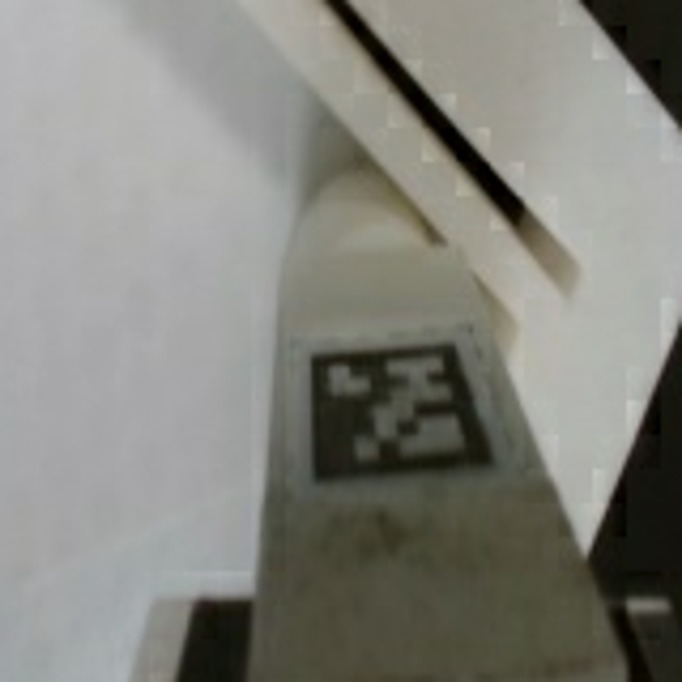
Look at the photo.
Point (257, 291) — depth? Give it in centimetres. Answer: 14.1
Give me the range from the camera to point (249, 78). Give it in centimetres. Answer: 13.3
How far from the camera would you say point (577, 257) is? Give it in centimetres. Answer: 11.8
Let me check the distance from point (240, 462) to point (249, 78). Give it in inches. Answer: 1.8
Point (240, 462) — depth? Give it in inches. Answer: 5.8
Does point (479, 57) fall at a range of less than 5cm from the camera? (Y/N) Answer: N
